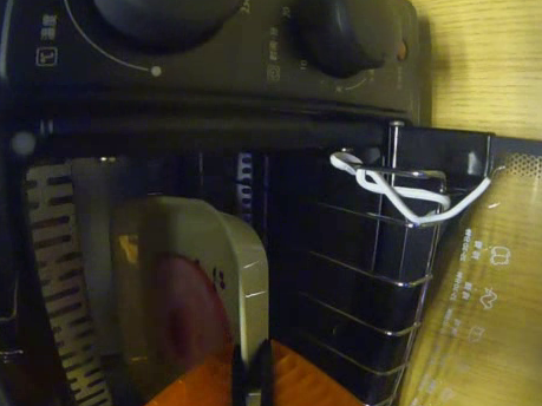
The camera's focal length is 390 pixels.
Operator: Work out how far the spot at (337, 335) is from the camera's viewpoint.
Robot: It's about 14.5 cm away.
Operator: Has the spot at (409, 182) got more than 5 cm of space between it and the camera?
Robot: yes
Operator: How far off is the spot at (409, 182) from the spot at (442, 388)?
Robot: That's roughly 13.9 cm.
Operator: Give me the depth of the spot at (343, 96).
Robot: 11.8 cm.
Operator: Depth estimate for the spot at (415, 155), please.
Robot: It's 13.6 cm away.
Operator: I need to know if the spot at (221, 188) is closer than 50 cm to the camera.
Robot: yes
